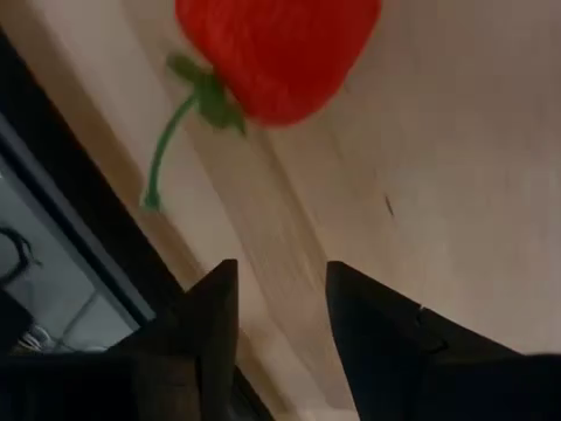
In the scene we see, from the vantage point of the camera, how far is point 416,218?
12.2 centimetres

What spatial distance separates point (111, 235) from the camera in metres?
0.142

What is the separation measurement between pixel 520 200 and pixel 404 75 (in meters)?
0.050

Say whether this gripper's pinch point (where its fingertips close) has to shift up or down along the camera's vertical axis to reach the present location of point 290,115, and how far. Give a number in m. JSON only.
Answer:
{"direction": "up", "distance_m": 0.040}

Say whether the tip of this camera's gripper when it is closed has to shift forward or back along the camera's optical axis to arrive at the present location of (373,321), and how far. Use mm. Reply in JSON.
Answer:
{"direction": "back", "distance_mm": 30}

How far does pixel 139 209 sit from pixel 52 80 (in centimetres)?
5.3

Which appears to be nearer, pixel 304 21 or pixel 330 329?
pixel 304 21

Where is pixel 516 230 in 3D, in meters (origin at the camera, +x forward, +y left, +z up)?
(0.118, -0.070, -0.006)

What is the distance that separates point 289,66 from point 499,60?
0.179 feet

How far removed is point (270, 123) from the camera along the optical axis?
84 millimetres

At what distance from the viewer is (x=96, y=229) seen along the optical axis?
0.137 m

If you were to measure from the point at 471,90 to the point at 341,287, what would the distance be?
5.9 centimetres

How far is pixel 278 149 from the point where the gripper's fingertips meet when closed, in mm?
40

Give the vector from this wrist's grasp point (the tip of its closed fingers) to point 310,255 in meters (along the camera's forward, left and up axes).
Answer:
(0.030, -0.009, 0.004)

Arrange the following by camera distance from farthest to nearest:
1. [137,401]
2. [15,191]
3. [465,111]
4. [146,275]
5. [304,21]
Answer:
[146,275] → [15,191] → [465,111] → [304,21] → [137,401]

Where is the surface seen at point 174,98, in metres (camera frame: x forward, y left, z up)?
(0.115, 0.033, 0.034)

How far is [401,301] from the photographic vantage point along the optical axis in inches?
3.15

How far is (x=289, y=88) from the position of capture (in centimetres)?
7.7

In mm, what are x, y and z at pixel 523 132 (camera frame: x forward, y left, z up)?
(102, -62, 20)

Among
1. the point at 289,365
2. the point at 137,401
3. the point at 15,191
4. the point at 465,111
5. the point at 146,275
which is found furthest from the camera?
the point at 289,365

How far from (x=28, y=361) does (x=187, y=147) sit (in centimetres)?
9.8

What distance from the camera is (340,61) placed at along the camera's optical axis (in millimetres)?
79

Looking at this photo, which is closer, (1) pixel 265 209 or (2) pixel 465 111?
(2) pixel 465 111

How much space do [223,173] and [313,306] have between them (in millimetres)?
67

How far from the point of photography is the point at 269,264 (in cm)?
14.6

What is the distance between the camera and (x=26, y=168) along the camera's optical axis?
4.85 inches
